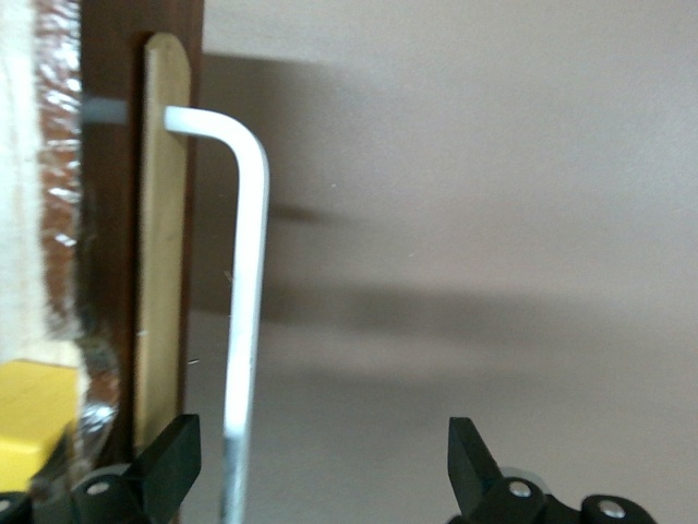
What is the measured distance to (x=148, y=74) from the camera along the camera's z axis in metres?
0.123

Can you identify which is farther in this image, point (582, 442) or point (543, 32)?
point (582, 442)

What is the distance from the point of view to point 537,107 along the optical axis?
0.265 m

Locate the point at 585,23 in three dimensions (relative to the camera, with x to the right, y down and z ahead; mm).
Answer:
(142, -148, 255)

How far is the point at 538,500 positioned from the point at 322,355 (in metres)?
0.211

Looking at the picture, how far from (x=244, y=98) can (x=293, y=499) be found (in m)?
0.290

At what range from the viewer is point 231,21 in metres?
0.261

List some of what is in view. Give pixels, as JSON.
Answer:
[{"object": "white handle", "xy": [245, 307]}]

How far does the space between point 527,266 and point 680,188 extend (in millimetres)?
107

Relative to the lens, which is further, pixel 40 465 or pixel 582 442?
pixel 582 442

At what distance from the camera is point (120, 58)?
11.3 centimetres

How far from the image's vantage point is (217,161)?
0.908ft

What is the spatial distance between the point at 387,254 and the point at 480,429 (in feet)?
0.475

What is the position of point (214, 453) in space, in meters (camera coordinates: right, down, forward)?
(-0.104, 0.140, 0.316)

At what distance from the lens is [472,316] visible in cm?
29.0

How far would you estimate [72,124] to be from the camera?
0.102 metres

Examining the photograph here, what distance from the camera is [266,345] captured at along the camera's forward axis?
299mm

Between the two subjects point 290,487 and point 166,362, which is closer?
point 166,362
